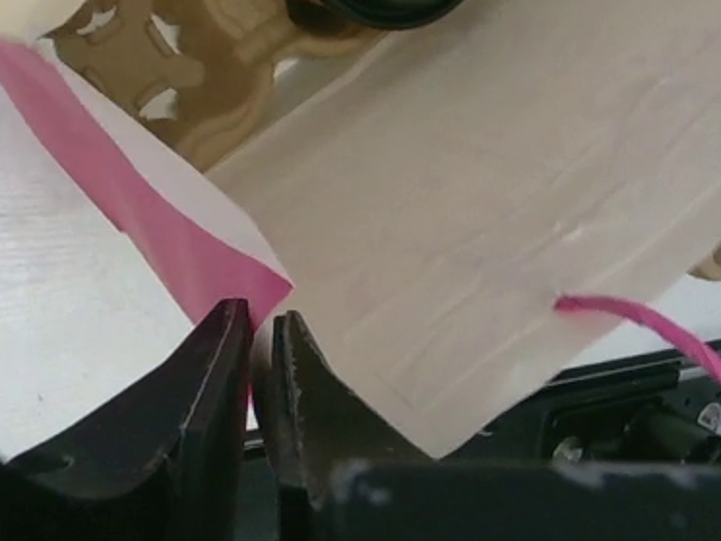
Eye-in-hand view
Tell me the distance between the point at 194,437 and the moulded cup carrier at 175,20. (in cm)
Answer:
Approximately 27.1 cm
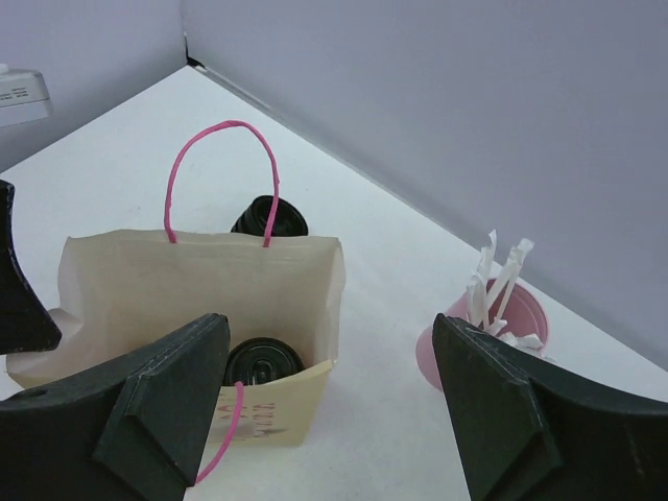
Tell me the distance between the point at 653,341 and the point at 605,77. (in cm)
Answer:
Approximately 45.2 cm
